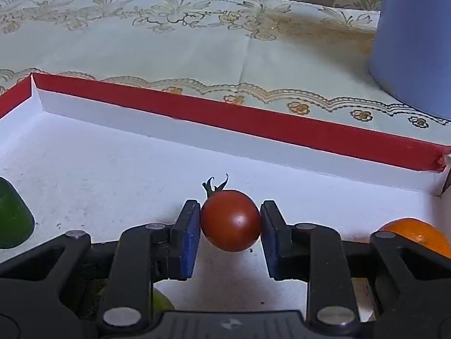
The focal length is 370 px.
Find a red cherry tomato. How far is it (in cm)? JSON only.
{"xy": [229, 214], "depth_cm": 13.0}
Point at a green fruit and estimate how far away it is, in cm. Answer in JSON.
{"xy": [8, 223], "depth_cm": 15.8}
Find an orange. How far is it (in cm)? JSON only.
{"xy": [410, 225], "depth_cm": 14.7}
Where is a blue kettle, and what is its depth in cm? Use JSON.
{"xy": [448, 51], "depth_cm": 25.5}
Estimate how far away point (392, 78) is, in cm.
30.8
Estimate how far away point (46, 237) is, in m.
0.172
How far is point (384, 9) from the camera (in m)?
0.317
